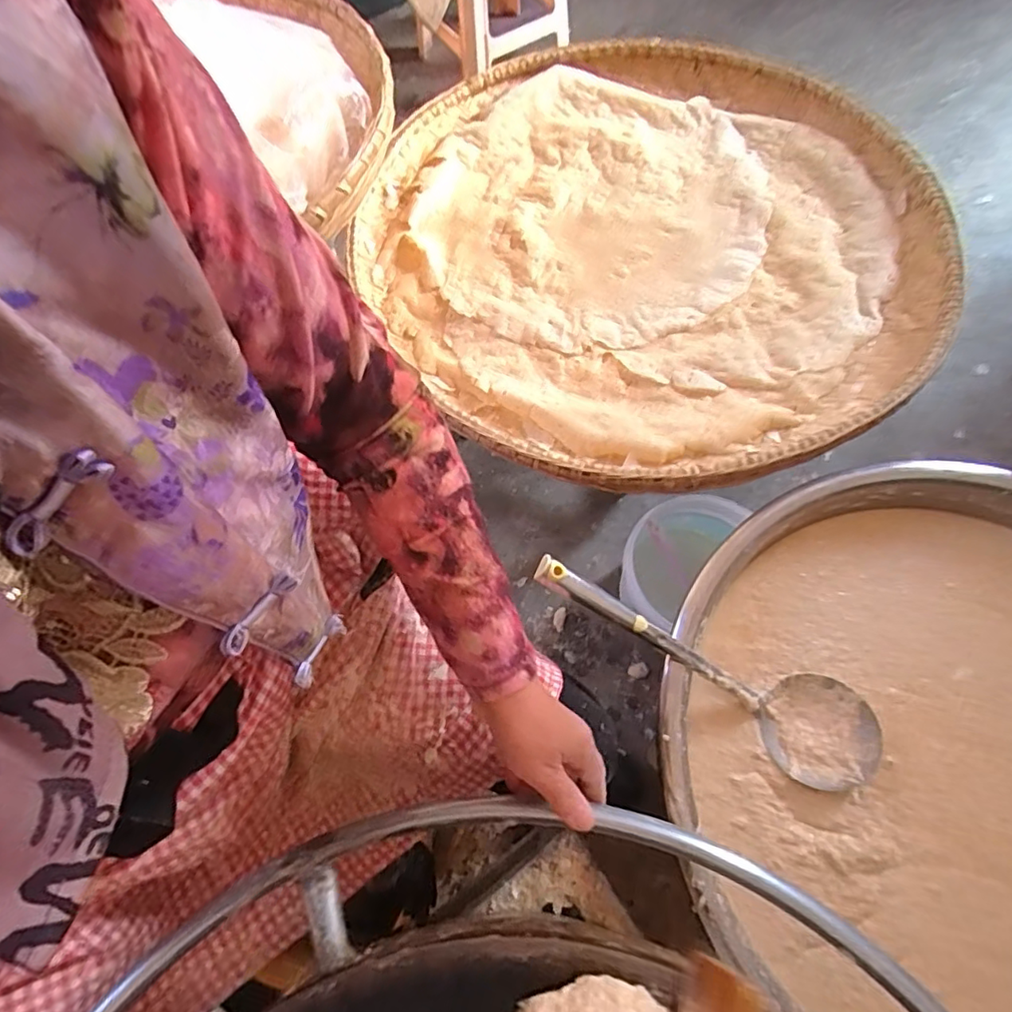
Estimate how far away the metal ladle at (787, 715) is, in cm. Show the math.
Edge pixels: (536, 580), (882, 755)
Real size ≈ 37.8 cm
Size in pixels = √((882 - 536)² + (755 - 580)²) = 388 px
Focal length ≈ 550 px
Distance from the camera = focal length × real size / size in pixels = 550 × 37.8 / 388 = 53.6 cm
